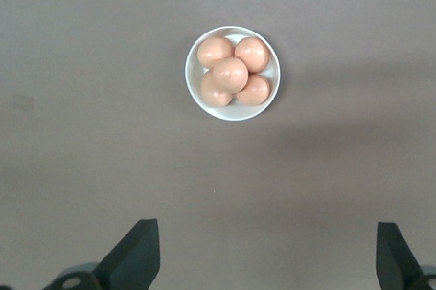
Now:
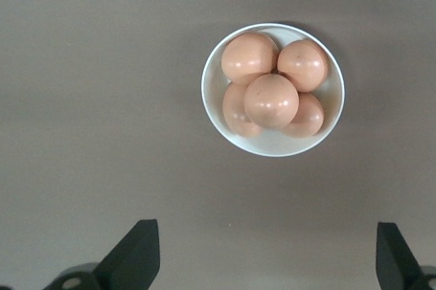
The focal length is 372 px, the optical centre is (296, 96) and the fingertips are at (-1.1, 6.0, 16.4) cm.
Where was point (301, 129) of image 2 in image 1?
[253, 97]
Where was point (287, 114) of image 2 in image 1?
[240, 80]
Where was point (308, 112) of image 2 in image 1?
[257, 85]
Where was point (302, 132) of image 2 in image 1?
[253, 101]
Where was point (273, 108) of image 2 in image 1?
[229, 74]
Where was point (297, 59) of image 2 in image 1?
[246, 47]
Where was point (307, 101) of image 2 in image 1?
[256, 78]
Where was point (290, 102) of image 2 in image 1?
[242, 72]
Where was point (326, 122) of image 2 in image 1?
[270, 93]
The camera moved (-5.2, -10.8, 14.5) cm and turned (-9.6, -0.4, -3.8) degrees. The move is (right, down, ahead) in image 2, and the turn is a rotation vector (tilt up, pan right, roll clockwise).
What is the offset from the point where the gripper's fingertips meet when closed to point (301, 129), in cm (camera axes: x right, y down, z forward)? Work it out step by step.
Match in image 1: (253, 97)
Lens distortion: small
With the camera's turn undone = (253, 97) rotated by (9.6, 0.4, 3.8) degrees = (257, 31)
Parallax in y = 31 - 129 = -98 px
Pixels from centre = 31 - 96 = -65 px
Depth = (focal length * move down - pixels from centre * move ahead) / parallax = (372 * (-10.8) - (-65) * 14.5) / (-98) = (-4017.6 - (-942.5)) / (-98) = -3075.1 / (-98) = 31.4 cm
Right of the camera = (x - centre x) * depth / focal length = (301 - 296) * 31.4 / 372 = 0.4 cm
Down from the camera = (y - centre y) * depth / focal length = (129 - 96) * 31.4 / 372 = 2.8 cm
From the fingertips = (right, down, depth) - fingertips = (0.4, 2.8, 31.4) - (-1.1, 6.0, 16.4) = (1.5, -3.2, 15.0) cm
Would the fingertips close on that exact spot? no
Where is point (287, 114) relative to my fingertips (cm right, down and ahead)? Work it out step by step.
Match in image 1: (240, 80)
Lens distortion: small
With the camera's turn undone = (240, 80) rotated by (9.6, 0.4, 3.8) degrees = (245, 13)
Parallax in y = 13 - 114 = -101 px
Pixels from centre = 13 - 96 = -83 px
Depth = (focal length * move down - pixels from centre * move ahead) / parallax = (372 * (-10.8) - (-83) * 14.5) / (-101) = (-4017.6 - (-1203.5)) / (-101) = -2814.1 / (-101) = 27.9 cm
Right of the camera = (x - centre x) * depth / focal length = (287 - 296) * 27.9 / 372 = -0.7 cm
Down from the camera = (y - centre y) * depth / focal length = (114 - 96) * 27.9 / 372 = 1.3 cm
From the fingertips = (right, down, depth) - fingertips = (-0.7, 1.3, 27.9) - (-1.1, 6.0, 16.4) = (0.4, -4.7, 11.5) cm
Would the fingertips close on that exact spot? no
